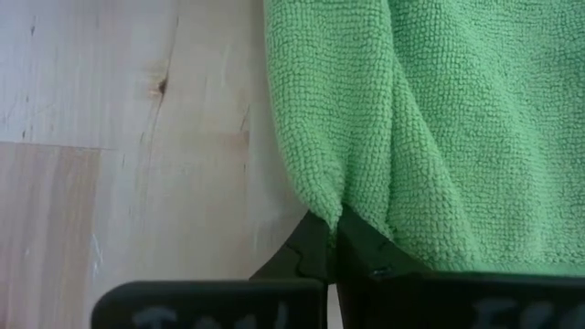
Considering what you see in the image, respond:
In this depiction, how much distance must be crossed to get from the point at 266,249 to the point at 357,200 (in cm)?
3.6

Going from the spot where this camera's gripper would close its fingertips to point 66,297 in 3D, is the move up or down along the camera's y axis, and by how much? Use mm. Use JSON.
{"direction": "down", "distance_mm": 22}

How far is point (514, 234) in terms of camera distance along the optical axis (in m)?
0.116

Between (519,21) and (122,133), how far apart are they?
0.165 m

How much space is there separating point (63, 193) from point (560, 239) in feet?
0.604

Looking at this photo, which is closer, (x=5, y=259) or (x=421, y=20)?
(x=5, y=259)

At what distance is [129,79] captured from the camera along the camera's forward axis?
9.8cm

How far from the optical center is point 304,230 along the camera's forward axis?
0.082 meters

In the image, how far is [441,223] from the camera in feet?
0.345

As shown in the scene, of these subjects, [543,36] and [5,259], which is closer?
[5,259]

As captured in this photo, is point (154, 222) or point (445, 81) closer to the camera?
point (154, 222)

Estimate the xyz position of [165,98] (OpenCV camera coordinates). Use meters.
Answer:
(-0.043, -0.023, 0.099)

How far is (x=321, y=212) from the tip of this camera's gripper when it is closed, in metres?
0.015

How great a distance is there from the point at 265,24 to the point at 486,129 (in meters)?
0.094

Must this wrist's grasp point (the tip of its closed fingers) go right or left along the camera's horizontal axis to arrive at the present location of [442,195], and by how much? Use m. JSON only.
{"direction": "right", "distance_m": 0.043}

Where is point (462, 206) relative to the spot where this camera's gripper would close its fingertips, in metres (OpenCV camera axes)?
(0.057, -0.002, 0.008)

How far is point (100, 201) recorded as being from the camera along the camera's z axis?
0.095 meters

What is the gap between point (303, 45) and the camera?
104 millimetres

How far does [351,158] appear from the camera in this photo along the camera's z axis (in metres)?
0.107

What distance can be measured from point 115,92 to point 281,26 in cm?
6.0

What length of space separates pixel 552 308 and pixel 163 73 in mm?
110

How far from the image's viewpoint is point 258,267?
0.100 m

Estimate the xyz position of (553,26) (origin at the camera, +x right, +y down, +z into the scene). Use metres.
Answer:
(0.112, -0.060, 0.127)

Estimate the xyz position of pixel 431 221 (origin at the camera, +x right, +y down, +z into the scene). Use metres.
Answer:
(0.049, 0.020, 0.106)

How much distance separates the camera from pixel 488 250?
11.6 cm
